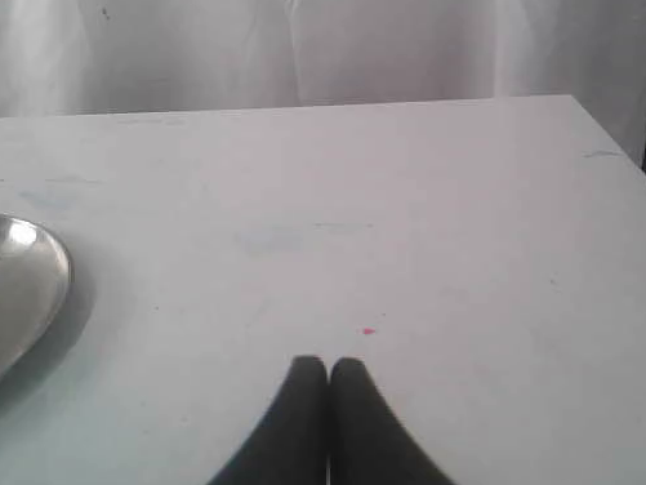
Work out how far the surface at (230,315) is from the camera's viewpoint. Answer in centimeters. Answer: 39.9 cm
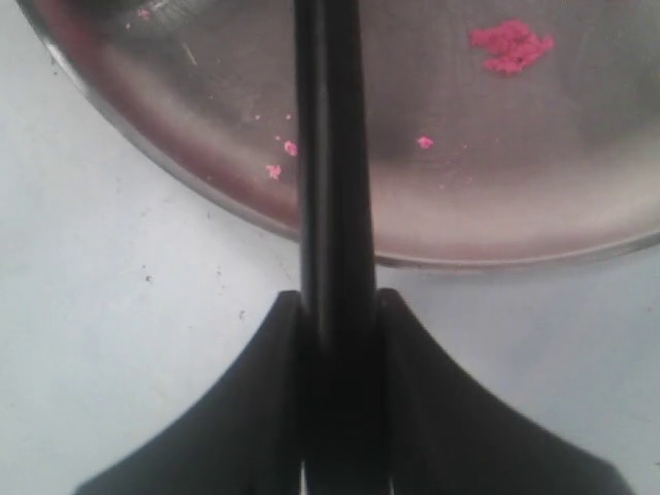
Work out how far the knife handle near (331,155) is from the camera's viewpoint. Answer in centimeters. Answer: 10.5 cm
